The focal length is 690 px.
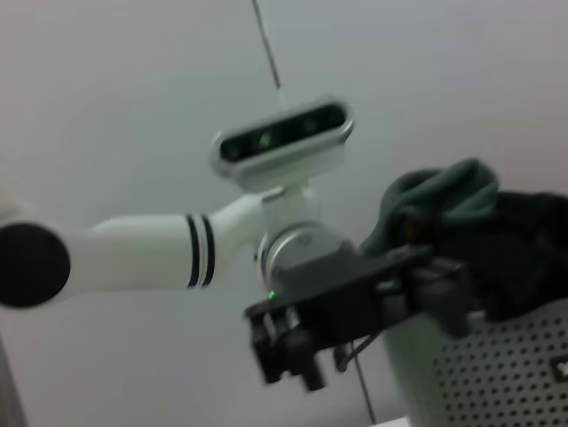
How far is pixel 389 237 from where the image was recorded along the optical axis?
2.150ft

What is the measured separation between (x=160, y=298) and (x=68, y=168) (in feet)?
0.627

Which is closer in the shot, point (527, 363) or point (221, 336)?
point (527, 363)

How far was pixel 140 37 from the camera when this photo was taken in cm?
81.5

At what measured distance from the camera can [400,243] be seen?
0.648 metres

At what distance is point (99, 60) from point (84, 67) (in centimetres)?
2.0

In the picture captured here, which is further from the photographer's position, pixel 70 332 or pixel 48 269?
pixel 70 332

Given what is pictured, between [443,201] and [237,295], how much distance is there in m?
0.297

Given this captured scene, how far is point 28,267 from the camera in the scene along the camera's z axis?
48.5 centimetres

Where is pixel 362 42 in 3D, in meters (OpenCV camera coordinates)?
(0.091, -0.199, 0.811)

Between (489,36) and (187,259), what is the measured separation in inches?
18.44

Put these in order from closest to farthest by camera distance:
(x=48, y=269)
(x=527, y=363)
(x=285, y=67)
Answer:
(x=48, y=269) < (x=527, y=363) < (x=285, y=67)

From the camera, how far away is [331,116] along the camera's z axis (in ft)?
1.670

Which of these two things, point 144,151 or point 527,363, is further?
point 144,151

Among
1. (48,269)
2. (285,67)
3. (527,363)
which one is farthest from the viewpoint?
(285,67)

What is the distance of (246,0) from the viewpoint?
80.9cm

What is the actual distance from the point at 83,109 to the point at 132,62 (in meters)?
0.082

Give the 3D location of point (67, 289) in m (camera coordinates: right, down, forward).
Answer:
(-0.157, 0.055, 0.503)

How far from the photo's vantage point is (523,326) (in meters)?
0.563

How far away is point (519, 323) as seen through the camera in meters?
0.564

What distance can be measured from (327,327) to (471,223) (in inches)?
8.46

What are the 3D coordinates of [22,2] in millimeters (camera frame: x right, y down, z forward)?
(-307, -247, 813)

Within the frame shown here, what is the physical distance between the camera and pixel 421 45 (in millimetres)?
809
